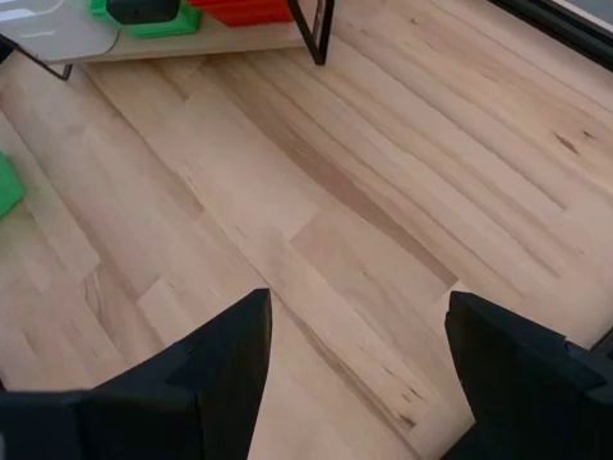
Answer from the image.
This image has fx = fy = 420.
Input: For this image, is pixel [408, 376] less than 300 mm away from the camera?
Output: no
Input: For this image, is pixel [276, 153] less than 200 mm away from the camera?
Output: no
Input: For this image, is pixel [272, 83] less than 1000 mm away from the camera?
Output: yes
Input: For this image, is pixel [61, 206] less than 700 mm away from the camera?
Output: yes
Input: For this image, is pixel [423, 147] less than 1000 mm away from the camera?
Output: yes
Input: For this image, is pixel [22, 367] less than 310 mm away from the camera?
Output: no
